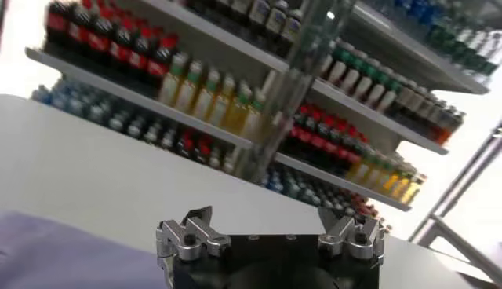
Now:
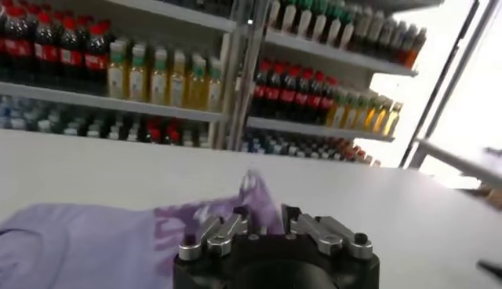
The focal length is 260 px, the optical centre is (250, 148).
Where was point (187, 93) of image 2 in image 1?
[227, 115]
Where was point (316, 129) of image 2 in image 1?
[336, 179]
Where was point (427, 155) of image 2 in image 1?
[439, 235]
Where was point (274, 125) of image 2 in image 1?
[297, 165]
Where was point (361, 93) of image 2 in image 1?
[387, 157]
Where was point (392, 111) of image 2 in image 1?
[415, 181]
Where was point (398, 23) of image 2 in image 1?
[438, 100]
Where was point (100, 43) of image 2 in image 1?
[165, 54]
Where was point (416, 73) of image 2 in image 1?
[445, 151]
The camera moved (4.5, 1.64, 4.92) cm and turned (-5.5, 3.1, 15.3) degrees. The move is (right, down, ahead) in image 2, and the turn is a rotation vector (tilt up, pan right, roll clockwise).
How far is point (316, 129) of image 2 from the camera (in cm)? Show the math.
Match in image 1: (336, 179)
Lens distortion: small
Without the rotation = (336, 179) rotated by (5.5, -3.1, -15.3) degrees = (322, 132)
Disparity in x = 322 - 316 = 6 px, too small to triangulate
Estimated depth: about 123.6 cm
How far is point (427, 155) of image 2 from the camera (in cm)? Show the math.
Match in image 1: (439, 235)
Lens distortion: small
Without the rotation = (439, 235) rotated by (5.5, -3.1, -15.3) degrees = (427, 158)
Disparity in y = 158 - 155 = 3 px, too small to triangulate
Estimated depth: about 122.4 cm
